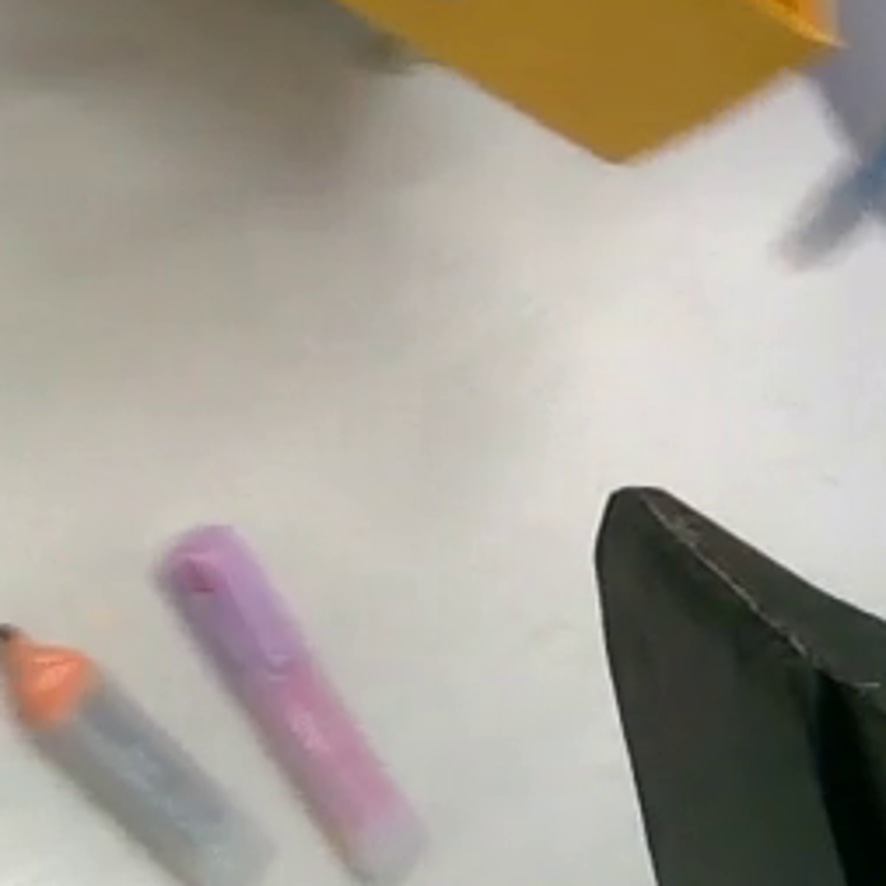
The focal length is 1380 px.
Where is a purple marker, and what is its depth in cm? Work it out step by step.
Location: (215, 583)
Edge pixels: (183, 537), (405, 869)
Size in pixels = sqrt((405 - 183)^2 + (869 - 537)^2) = 399 px
Physical size: about 12.4 cm
Distance = focal length * physical size / size in pixels = 1380 * 12.4 / 399 = 42.9 cm
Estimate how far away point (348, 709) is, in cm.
43.0
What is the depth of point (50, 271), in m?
0.421
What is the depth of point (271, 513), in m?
0.438
